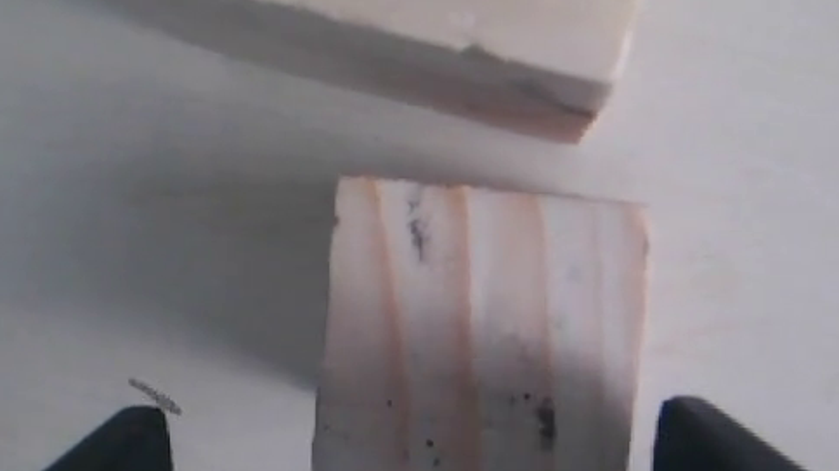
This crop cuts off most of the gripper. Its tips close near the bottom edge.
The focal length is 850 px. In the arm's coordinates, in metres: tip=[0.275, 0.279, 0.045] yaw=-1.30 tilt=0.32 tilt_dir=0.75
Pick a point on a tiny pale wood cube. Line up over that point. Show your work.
Tiny pale wood cube: at (487, 309)
Spot straight below the gripper: (425, 434)
Error right in the image ≈ 0.009 m
Error up in the image ≈ 0.020 m
Image right, in the arm's axes = (cos(yaw), sin(yaw)) = (cos(-1.30), sin(-1.30)) = (0.267, -0.964)
Image up, in the arm's axes = (-sin(yaw), cos(yaw)) = (0.964, 0.267)
Move = error right * image right + error up * image up = 0.009 * (0.267, -0.964) + 0.020 * (0.964, 0.267) = (0.022, -0.003) m
New position = tip + move = (0.275, 0.279) + (0.022, -0.003) = (0.297, 0.276) m
Length of the move = sqrt(0.022^2 + (-0.003)^2) = 0.022 m
Lined up to begin with (within 0.02 m)? 0.022 >= 0.02, so no
